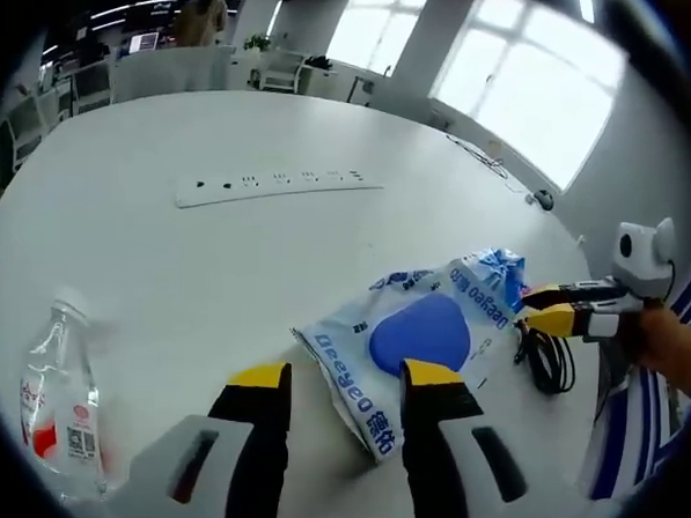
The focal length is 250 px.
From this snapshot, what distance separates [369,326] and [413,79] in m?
3.02

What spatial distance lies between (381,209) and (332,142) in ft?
0.71

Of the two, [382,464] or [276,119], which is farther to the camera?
[276,119]

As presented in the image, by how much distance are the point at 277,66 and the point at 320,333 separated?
3202mm

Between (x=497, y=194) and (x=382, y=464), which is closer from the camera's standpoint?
(x=382, y=464)

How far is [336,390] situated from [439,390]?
67mm

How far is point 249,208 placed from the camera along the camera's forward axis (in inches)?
9.30

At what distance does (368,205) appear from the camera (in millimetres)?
316

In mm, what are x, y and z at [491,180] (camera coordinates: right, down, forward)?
(567, -302, 791)

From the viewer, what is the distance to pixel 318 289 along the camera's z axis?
0.20 m

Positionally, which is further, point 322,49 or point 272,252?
point 322,49

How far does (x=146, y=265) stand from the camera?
0.15 metres

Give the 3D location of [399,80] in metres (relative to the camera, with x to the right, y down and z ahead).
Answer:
(0.660, -2.167, 2.323)

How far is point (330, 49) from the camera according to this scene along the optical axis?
3088 mm

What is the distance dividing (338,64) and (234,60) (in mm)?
1826

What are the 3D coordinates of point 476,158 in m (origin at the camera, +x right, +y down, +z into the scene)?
(0.656, -0.500, 1.022)

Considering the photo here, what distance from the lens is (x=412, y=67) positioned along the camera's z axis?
2125 millimetres

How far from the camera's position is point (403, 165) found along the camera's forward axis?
0.48 meters

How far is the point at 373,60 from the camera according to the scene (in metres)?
2.59

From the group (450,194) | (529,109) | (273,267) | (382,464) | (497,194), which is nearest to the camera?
(382,464)

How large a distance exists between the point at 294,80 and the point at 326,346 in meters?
3.23

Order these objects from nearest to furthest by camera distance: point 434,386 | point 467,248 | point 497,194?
1. point 434,386
2. point 467,248
3. point 497,194

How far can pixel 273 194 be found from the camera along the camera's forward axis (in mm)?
265
